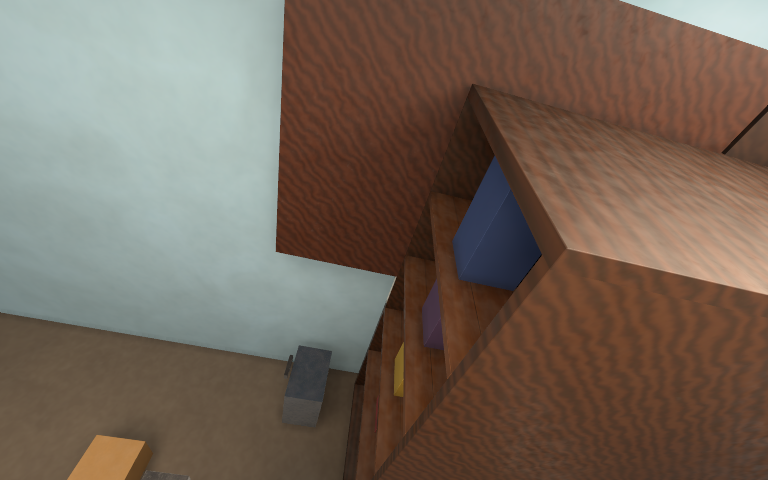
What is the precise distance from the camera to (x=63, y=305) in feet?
6.335

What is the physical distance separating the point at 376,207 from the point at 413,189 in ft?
0.526

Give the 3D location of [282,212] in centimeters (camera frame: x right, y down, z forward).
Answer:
(-40.1, -10.9, 129.1)

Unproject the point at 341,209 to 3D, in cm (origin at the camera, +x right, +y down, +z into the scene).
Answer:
(-16.5, -11.8, 126.7)

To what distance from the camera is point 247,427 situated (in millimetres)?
1867

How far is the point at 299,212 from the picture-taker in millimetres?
1287

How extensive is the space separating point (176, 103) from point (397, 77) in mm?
781

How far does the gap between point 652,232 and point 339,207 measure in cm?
97.0

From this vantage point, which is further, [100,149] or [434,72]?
[100,149]

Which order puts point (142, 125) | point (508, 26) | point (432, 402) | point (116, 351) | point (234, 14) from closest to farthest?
1. point (432, 402)
2. point (508, 26)
3. point (234, 14)
4. point (142, 125)
5. point (116, 351)

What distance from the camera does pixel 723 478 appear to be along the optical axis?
872 mm

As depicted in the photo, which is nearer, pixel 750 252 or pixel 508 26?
pixel 750 252

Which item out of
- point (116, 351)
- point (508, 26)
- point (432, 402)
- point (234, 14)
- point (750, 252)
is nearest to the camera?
point (750, 252)

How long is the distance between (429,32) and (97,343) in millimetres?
2502

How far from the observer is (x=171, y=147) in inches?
48.93

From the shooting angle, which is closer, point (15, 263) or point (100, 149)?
point (100, 149)

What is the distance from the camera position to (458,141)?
106.8cm

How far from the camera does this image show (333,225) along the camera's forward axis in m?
1.320

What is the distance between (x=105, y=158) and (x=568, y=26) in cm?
165.7

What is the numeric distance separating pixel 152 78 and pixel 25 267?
1.468 metres

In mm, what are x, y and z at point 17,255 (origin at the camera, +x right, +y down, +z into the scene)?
(-1877, 79, 1673)

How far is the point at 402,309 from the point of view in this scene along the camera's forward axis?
1.637 metres

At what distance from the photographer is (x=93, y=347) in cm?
198.8
